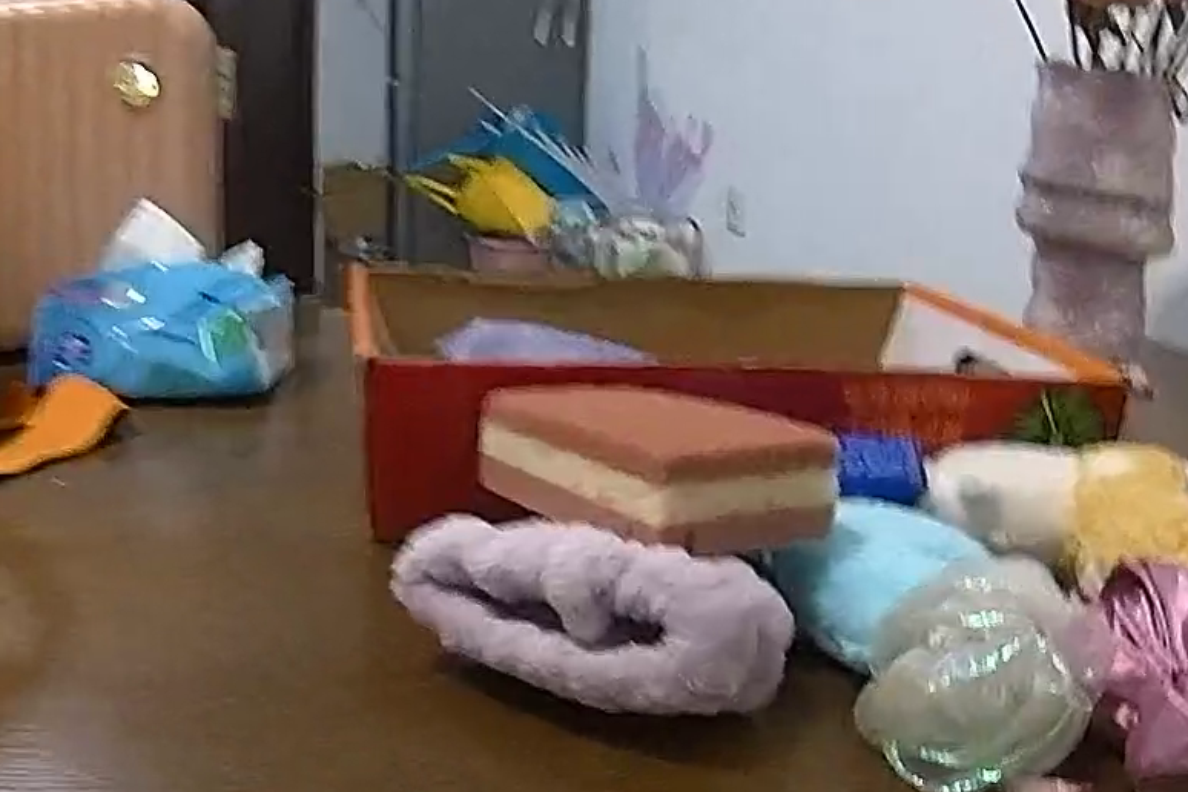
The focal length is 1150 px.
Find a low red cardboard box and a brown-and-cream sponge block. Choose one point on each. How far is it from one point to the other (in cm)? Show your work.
Low red cardboard box: at (981, 396), depth ≈ 42.7 cm
Brown-and-cream sponge block: at (650, 465), depth ≈ 30.1 cm
Gap across the image ≈ 16.6 cm
Depth gap = 42.7 - 30.1 = 12.6 cm
Distance = √(gap across the image² + depth gap²) = √(16.6² + 12.6²) = 20.8 cm
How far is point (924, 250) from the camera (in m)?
1.456
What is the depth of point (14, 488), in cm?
48.3
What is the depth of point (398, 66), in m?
3.140
